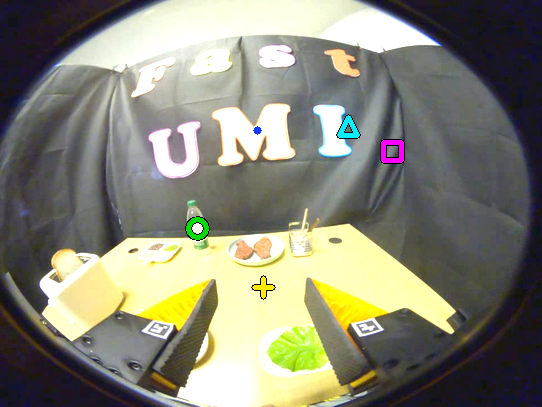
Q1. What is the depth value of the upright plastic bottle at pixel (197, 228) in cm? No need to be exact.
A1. About 63 centimetres

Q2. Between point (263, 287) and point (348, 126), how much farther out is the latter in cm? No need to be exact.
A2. About 36 centimetres

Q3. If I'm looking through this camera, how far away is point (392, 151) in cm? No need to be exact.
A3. About 81 centimetres

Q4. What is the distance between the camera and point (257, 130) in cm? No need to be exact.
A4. About 83 centimetres

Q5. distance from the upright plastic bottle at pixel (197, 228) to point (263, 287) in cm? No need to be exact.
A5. About 34 centimetres

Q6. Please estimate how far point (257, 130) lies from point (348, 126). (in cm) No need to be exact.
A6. About 47 centimetres

